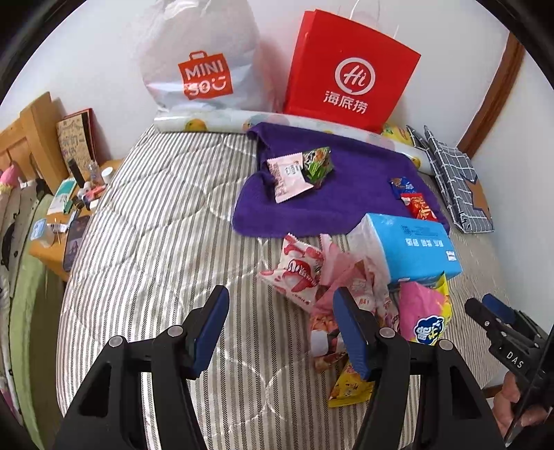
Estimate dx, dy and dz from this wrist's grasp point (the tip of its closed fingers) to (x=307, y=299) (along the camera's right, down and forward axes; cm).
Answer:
(2.7, 3.0, 7.8)

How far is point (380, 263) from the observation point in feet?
0.675

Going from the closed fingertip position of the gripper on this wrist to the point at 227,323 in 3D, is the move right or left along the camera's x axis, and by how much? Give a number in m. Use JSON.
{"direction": "left", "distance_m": 0.051}

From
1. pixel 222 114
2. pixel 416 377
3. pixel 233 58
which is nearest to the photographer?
pixel 416 377

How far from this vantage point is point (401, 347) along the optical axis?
0.208ft

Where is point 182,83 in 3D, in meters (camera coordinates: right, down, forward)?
(-0.179, -0.276, 0.284)

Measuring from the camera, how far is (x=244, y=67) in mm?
275

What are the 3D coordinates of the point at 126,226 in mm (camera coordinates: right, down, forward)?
(-198, -12, 221)

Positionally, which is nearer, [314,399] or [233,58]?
[314,399]

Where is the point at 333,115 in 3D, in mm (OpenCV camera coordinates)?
(114, -259, 398)

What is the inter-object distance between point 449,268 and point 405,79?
38.0 centimetres

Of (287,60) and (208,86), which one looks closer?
(208,86)

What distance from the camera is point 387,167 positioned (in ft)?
1.324

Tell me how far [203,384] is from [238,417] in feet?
0.148

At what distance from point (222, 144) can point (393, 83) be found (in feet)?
1.220

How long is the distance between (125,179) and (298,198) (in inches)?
10.74

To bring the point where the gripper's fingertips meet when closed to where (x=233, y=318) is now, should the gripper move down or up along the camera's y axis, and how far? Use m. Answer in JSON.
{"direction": "down", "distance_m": 0.045}

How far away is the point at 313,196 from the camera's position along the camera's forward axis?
0.304 metres

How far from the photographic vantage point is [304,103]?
1.243 ft

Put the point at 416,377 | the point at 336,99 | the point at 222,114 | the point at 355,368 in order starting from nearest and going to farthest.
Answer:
1. the point at 355,368
2. the point at 416,377
3. the point at 222,114
4. the point at 336,99

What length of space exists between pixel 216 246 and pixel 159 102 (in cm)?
32.7

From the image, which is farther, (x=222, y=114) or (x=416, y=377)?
(x=222, y=114)

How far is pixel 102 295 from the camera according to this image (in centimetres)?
16.7

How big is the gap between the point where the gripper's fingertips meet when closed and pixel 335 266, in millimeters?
88

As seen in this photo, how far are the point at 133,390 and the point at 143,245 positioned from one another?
0.665ft

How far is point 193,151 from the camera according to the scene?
32.2 cm

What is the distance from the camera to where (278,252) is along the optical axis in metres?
0.246
